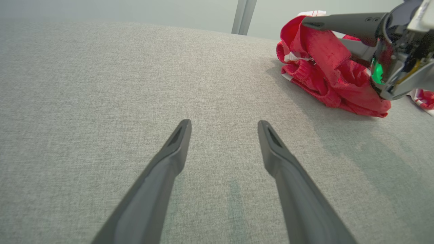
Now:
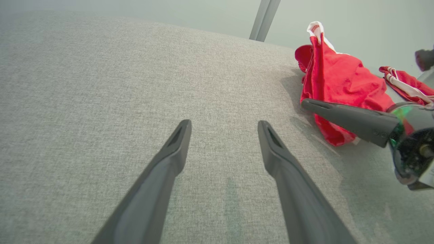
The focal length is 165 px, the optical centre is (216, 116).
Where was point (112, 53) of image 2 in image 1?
[82, 57]
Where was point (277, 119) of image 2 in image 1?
[257, 111]
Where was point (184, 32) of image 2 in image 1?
[160, 30]
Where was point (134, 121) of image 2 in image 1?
[106, 127]
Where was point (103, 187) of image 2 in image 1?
[76, 198]
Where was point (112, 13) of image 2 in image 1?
[87, 16]
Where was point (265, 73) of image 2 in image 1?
[245, 66]
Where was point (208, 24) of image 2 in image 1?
[188, 21]
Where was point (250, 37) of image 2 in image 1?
[232, 31]
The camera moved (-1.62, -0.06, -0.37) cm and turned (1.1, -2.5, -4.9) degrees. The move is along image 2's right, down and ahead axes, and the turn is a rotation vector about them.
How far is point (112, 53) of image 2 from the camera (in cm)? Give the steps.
Same point in image 1: (82, 57)
Lens distortion: too large to triangulate
Estimated depth ≈ 22.4 cm
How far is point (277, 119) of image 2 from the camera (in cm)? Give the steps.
Same point in image 1: (257, 111)
Lens distortion: small
Corrected for the turn = (257, 111) rotated by (-1.1, 2.5, 4.9) degrees = (265, 118)
Shift in x = 265 − 277 = -12 px
Pixels from centre = 265 − 216 = 49 px
Depth = (focal length × move right − pixels from centre × move ahead) / shift = (165 × (-1.62) − 49 × (-0.37)) / (-12) = (-267.3 − (-18.13)) / (-12) = -249.17 / (-12) = 20.8 cm
